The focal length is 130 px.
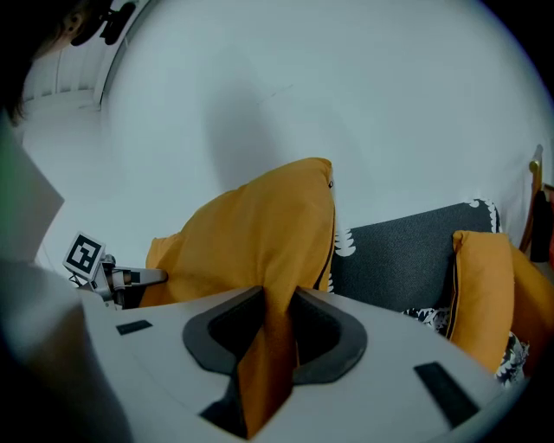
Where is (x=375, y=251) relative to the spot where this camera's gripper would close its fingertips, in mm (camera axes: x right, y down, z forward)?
(224, 11, 138)

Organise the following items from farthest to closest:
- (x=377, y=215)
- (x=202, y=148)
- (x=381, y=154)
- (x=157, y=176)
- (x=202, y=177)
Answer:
(x=157, y=176), (x=202, y=177), (x=202, y=148), (x=377, y=215), (x=381, y=154)

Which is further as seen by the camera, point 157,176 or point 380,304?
point 157,176

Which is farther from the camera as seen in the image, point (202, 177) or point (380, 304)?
point (202, 177)

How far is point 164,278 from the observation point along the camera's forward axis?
0.613ft

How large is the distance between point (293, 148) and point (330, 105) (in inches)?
4.92

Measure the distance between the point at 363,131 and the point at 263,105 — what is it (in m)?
0.234

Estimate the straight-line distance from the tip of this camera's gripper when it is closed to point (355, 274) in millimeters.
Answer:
248

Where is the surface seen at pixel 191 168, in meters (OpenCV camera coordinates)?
(-0.300, -0.191, 0.393)

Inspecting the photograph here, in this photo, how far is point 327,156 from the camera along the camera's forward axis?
0.256m

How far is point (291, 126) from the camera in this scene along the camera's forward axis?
0.253m

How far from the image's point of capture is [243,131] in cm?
28.9

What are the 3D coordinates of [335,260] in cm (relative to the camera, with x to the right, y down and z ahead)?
(13.6, 8.9, 28.2)

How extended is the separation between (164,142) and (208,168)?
0.292 meters

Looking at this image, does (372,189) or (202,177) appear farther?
(202,177)

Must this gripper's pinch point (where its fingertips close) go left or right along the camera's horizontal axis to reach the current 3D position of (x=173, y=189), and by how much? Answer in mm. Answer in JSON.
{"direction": "left", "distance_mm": 440}

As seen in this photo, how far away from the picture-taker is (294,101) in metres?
0.226

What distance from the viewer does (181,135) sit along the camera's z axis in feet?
1.158

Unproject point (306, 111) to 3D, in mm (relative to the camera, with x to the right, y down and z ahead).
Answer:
(65, -241, 228)

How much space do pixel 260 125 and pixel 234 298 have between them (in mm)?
345

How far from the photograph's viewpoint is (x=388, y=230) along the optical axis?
0.242m

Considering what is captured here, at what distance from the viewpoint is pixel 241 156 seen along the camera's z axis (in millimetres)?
319

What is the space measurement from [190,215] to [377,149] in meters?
0.648

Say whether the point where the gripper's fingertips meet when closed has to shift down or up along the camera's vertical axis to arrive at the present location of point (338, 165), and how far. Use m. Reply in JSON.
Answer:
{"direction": "up", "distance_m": 0.177}

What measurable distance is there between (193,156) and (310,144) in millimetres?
378

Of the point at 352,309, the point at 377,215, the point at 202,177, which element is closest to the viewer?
the point at 352,309

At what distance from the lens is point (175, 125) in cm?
34.3
